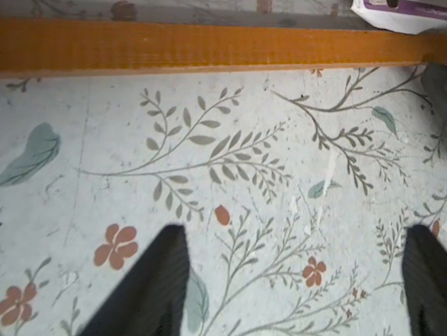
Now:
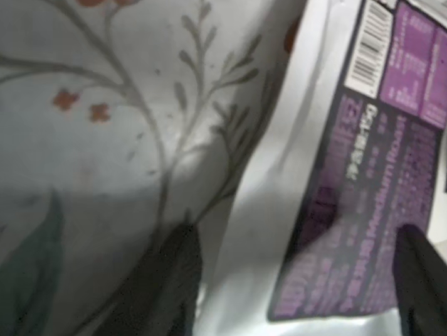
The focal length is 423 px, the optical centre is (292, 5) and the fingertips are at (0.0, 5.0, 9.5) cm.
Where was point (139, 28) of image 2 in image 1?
[34, 333]
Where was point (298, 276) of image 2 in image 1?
out of view
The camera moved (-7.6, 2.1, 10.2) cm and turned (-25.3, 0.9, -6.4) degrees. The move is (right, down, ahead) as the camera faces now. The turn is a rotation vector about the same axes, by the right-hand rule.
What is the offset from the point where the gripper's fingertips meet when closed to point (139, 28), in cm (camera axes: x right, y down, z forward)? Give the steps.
In image 1: (34, 333)
Lens distortion: small, but non-square pixels can throw off triangulation
Depth ~ 8.2 cm
Right of the camera = (x - centre x) * depth / focal length = (139 - 292) * 8.2 / 423 = -3.0 cm
Down from the camera = (y - centre y) * depth / focal length = (28 - 5) * 8.2 / 423 = 0.4 cm
Offset = (right, down, depth) - fingertips = (-3.0, 0.4, 8.2) - (0.0, 5.0, 9.5) = (-3.0, -4.6, -1.3) cm
Would the fingertips close on that exact spot? no
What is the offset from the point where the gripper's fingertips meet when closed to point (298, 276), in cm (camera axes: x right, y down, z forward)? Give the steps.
In image 1: out of view, so can't triangulate
Depth ~ 11.3 cm
Right of the camera ~ 0.2 cm
Down from the camera ~ 6.8 cm
Offset = (right, down, depth) - fingertips = (0.2, 6.8, 11.3) - (0.0, 5.0, 9.5) = (0.2, 1.8, 1.8) cm
Would the fingertips close on that exact spot? no
